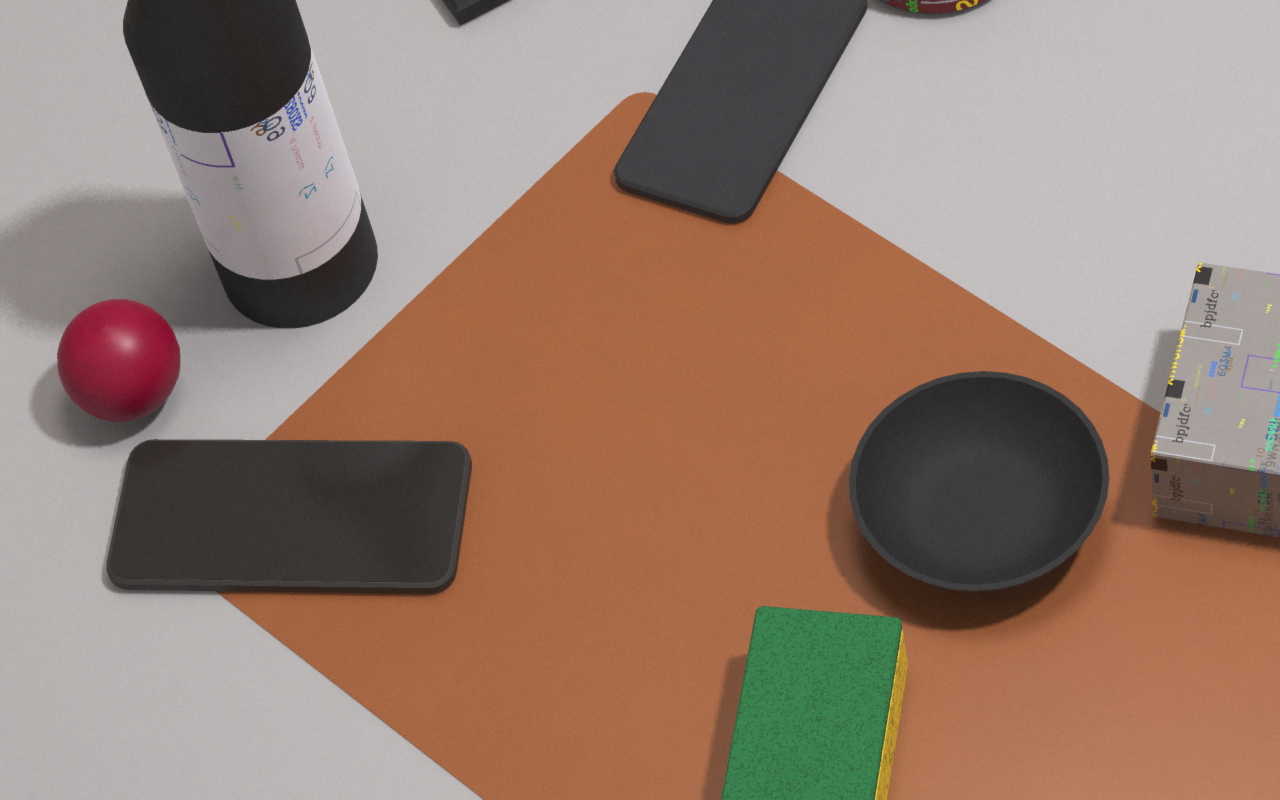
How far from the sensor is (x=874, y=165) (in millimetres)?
1725

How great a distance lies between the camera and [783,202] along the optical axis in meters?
1.72

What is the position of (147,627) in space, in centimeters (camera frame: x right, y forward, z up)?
(-22.1, 163.7, -10.2)

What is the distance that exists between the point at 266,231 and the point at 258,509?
126 mm

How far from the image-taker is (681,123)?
5.722ft

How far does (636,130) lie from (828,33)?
10.6 centimetres

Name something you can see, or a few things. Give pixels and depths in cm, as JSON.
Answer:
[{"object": "ball", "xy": [118, 360], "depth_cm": 165.9}]

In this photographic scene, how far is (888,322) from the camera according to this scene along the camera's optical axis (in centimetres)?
167.3

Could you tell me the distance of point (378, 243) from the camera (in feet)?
5.71

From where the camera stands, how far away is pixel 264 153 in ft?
5.29

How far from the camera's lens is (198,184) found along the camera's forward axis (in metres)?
1.64

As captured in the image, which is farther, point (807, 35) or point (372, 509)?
point (807, 35)

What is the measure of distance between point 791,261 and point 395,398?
195mm

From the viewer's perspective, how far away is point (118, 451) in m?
1.69

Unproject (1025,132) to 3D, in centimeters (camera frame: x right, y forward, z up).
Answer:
(18.2, 172.4, 12.6)

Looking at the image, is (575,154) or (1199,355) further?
(575,154)

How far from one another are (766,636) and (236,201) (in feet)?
1.03
